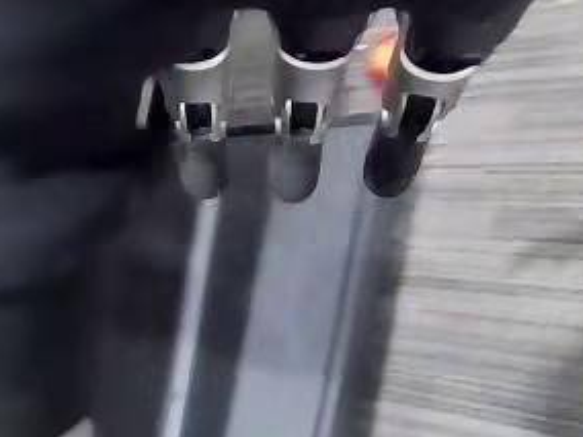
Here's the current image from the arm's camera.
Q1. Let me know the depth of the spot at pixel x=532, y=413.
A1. Approximately 22.5 in

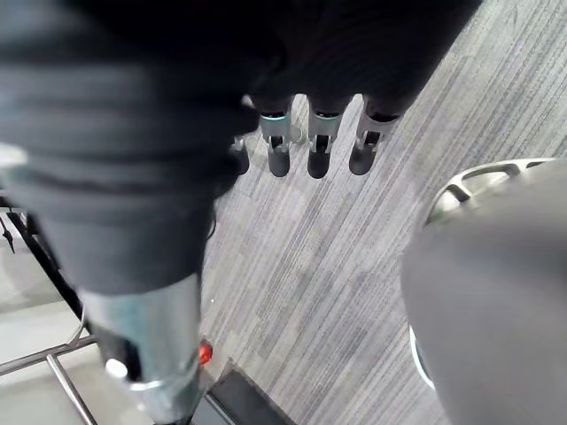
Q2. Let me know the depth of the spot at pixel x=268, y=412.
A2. Approximately 27.9 in

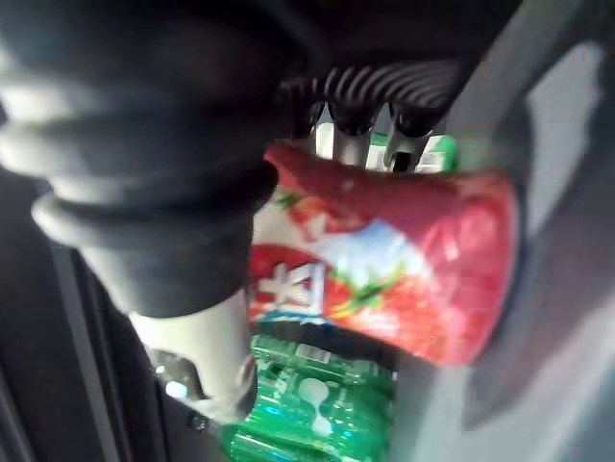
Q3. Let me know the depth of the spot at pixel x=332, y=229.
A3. Approximately 3.2 in

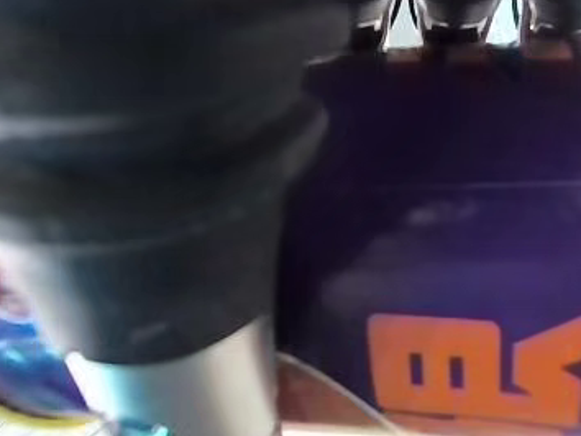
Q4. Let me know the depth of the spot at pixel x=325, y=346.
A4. Approximately 3.3 in

